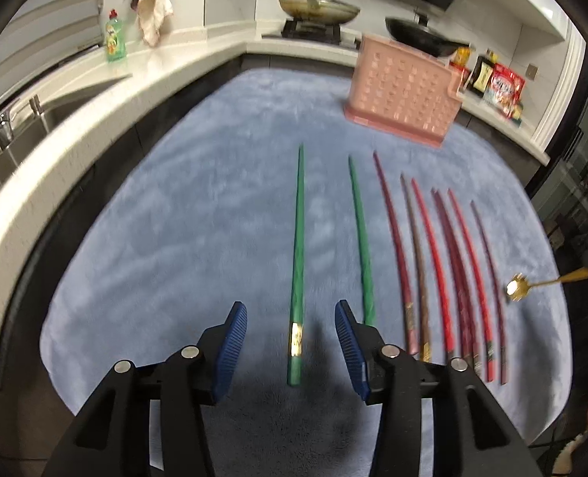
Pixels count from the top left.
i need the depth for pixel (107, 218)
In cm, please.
Its depth is about 17.8 cm.
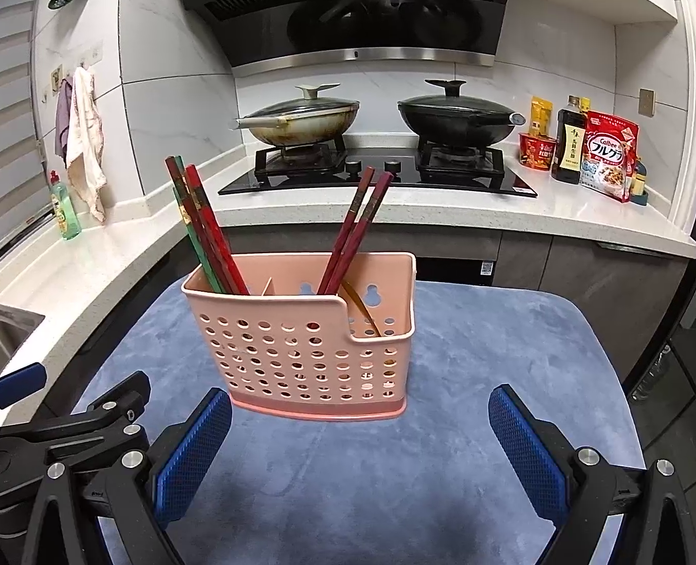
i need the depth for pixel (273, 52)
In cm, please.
Its depth is about 84.2 cm.
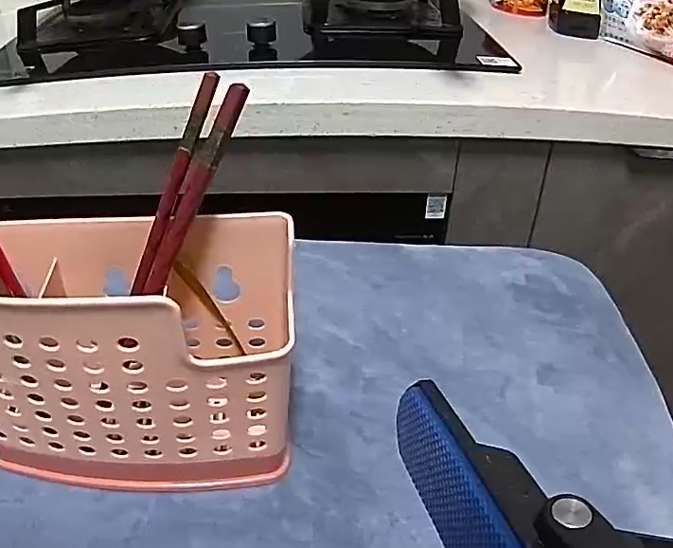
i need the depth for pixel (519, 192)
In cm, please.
Its depth is about 70.4 cm.
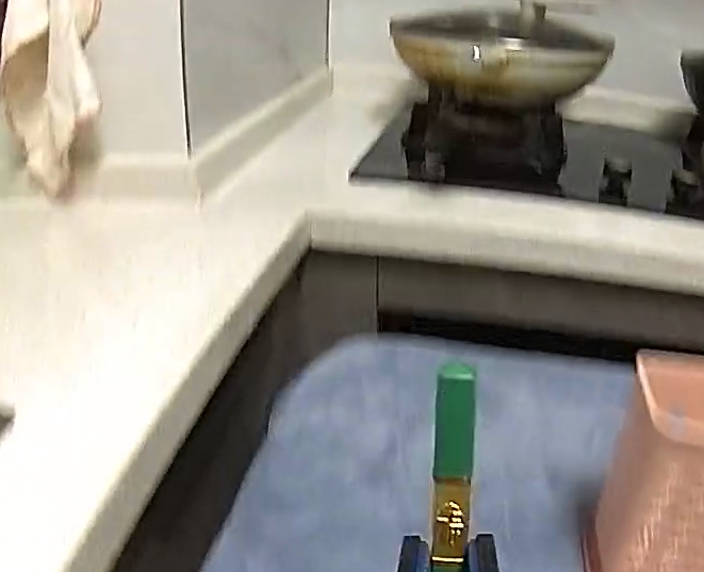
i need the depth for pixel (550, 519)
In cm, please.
Its depth is about 40.8 cm.
